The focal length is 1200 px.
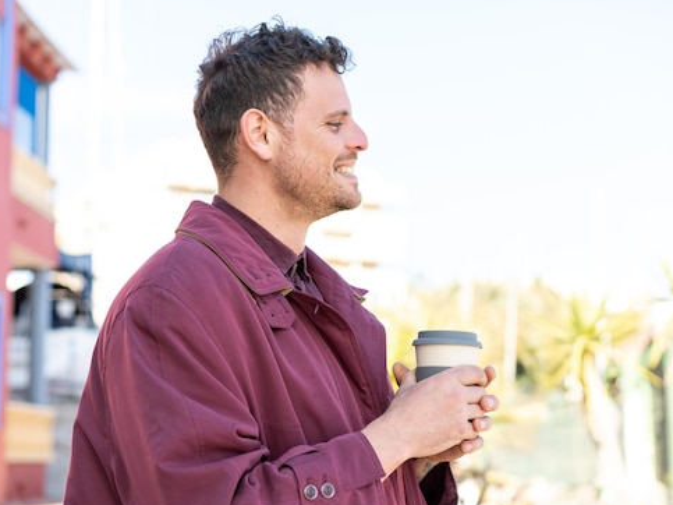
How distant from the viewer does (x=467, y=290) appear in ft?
139

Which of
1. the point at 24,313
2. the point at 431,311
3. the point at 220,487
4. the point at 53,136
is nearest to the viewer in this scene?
the point at 220,487

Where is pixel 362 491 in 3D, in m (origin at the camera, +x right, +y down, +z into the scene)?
(0.04, 0.37, 1.88)

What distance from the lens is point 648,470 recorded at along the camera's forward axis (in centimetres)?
1532

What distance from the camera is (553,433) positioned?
26.1m

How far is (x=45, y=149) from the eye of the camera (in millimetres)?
18342

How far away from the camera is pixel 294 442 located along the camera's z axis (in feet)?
6.45

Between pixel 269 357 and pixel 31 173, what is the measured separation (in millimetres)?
15699

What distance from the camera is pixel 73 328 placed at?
24.5m

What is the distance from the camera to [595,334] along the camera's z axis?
14.0 meters

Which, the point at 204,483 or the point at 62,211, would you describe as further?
the point at 62,211

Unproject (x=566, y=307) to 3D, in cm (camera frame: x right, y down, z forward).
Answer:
(276, 66, 1435)

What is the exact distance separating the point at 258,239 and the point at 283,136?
7.7 inches

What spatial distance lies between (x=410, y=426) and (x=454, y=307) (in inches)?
550

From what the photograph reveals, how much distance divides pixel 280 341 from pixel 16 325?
26.3m

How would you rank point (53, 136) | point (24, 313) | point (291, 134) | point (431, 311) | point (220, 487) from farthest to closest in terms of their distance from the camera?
1. point (24, 313)
2. point (53, 136)
3. point (431, 311)
4. point (291, 134)
5. point (220, 487)

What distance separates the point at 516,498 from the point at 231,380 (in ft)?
40.7

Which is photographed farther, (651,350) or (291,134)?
(651,350)

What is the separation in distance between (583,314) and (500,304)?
142 feet

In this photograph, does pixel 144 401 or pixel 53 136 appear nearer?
pixel 144 401

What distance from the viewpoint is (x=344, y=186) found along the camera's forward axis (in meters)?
2.24

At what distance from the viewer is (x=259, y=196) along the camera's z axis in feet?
7.33

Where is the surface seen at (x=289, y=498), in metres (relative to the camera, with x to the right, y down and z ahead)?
(-0.07, 0.37, 1.80)
